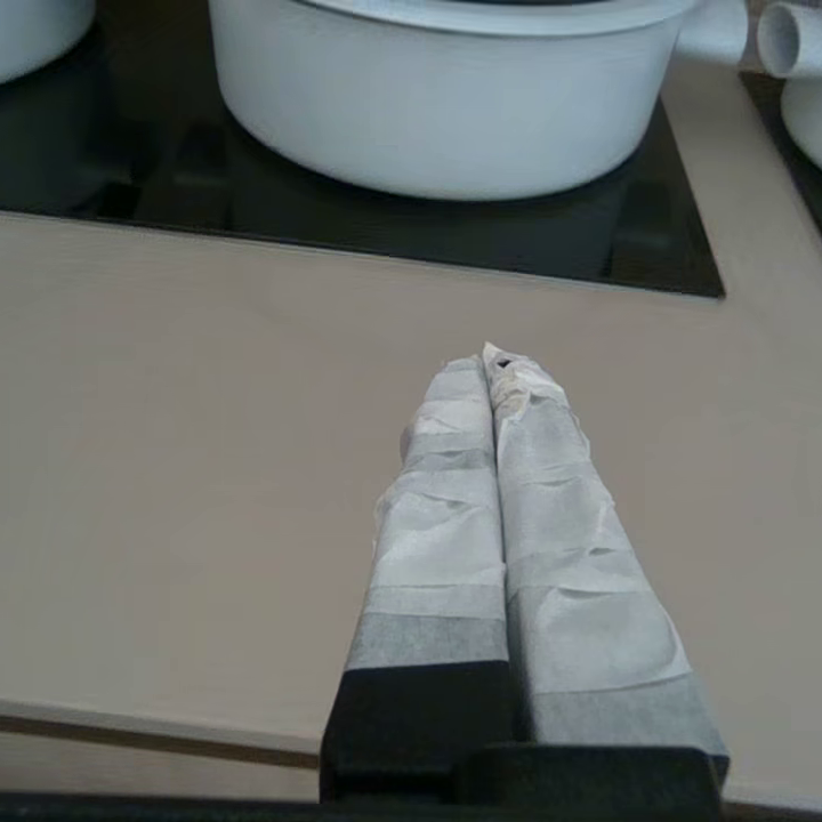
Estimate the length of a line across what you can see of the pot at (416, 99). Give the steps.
Real span ~ 27.5 cm
Edges: (225, 99), (657, 99)
Apparent span = 657 - 225 = 432 px
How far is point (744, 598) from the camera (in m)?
0.297
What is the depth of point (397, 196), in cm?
45.3
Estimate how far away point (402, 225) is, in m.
0.434
